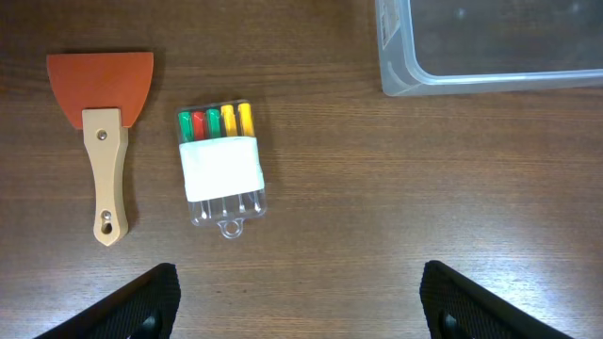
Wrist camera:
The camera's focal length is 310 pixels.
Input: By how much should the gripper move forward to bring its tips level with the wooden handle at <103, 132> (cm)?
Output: 20.0 cm.
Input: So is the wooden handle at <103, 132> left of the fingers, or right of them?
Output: Left.
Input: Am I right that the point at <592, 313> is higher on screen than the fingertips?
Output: No.
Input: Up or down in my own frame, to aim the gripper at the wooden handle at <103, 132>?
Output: Down.
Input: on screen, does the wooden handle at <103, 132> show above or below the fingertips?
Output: Above.
